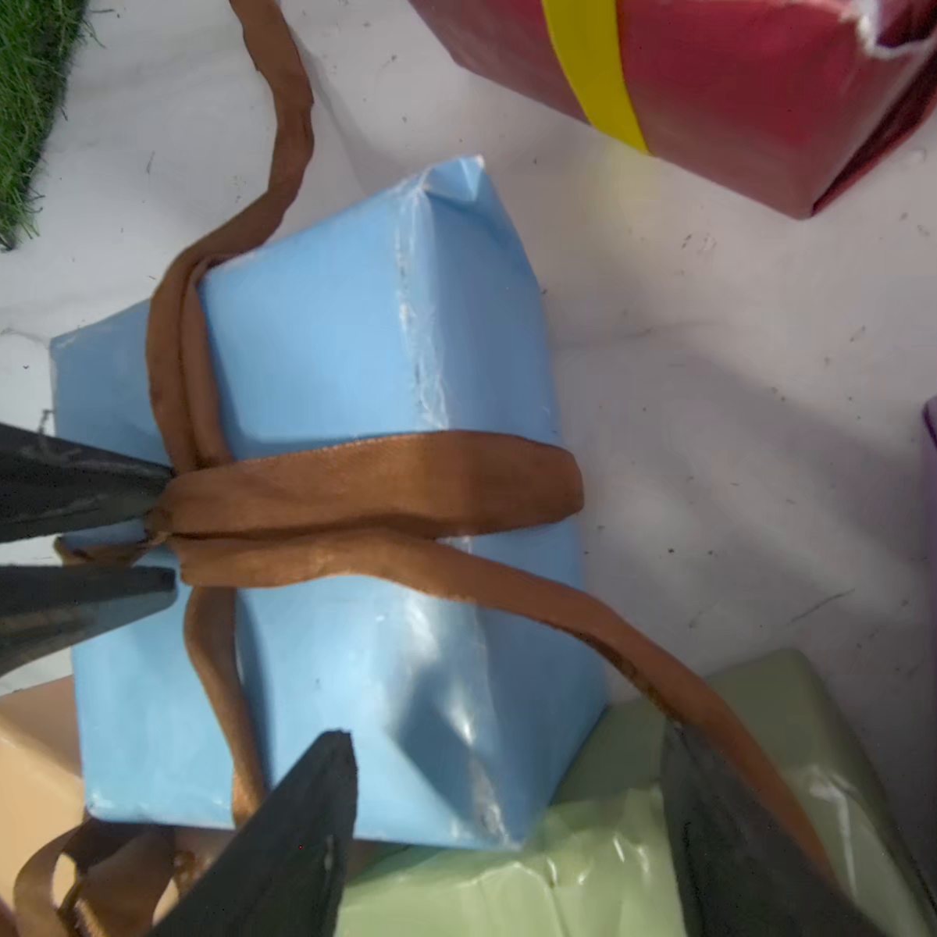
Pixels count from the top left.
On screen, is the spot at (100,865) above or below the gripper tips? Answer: The spot at (100,865) appears below the gripper tips in the shot.
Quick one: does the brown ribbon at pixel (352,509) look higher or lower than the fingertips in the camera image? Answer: In the camera image, the brown ribbon at pixel (352,509) appears higher than the fingertips.
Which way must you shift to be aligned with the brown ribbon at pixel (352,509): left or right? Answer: That's left.
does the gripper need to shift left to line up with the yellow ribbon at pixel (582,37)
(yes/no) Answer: No.
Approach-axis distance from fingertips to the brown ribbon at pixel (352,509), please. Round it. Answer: About 0.03 meters, forward only.
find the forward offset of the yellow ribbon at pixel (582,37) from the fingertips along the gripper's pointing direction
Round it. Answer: 0.08 meters or so.
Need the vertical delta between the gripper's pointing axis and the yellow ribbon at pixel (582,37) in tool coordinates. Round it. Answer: Estimate: 0.11 meters up.
